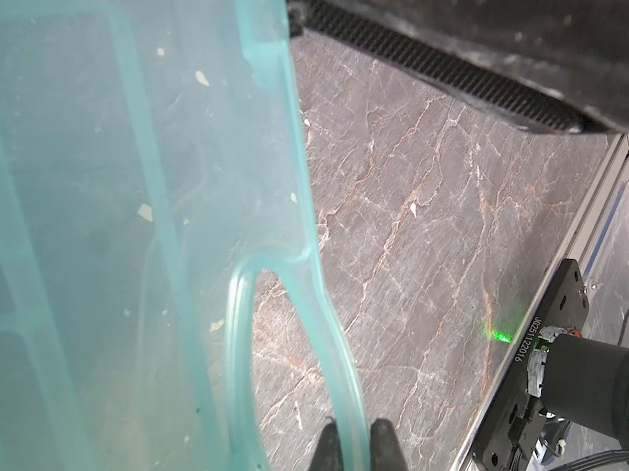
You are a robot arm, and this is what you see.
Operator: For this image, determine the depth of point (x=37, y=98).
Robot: 11.6cm.
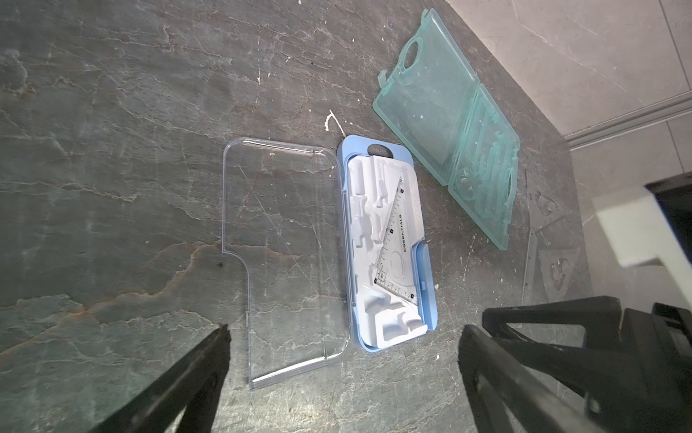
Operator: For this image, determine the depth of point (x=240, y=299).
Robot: 18.3cm.
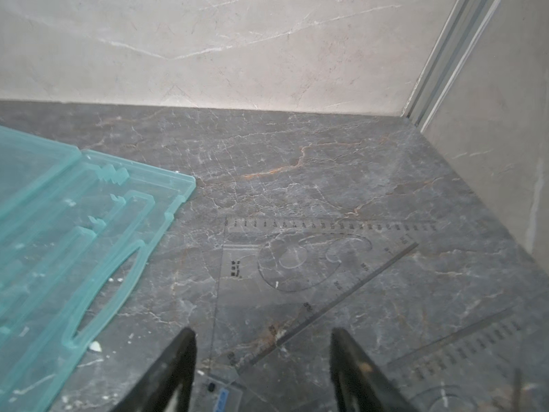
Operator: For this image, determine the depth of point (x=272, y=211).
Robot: 24.6cm.
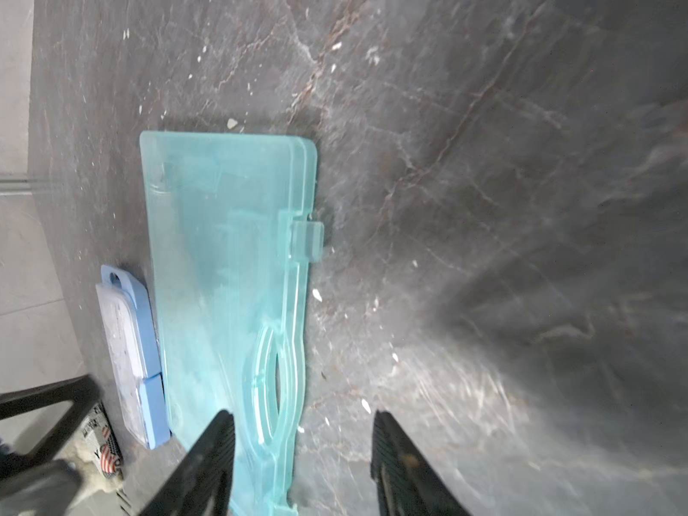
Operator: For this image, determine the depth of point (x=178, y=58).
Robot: 17.9cm.
